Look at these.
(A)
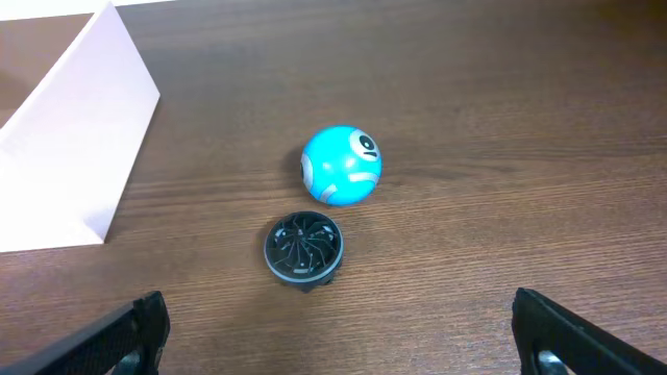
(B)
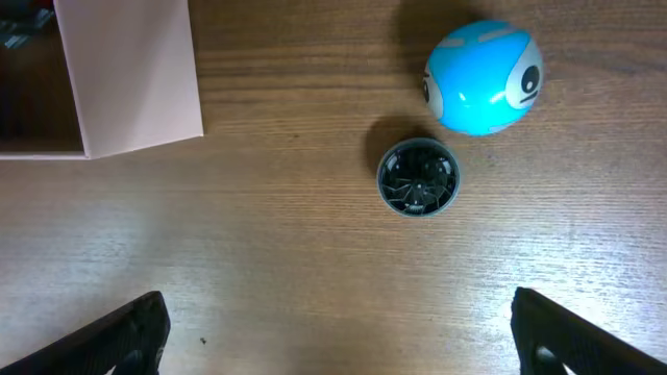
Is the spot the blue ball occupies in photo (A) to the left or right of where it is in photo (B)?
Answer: Left.
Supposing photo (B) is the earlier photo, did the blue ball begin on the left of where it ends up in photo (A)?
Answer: No.
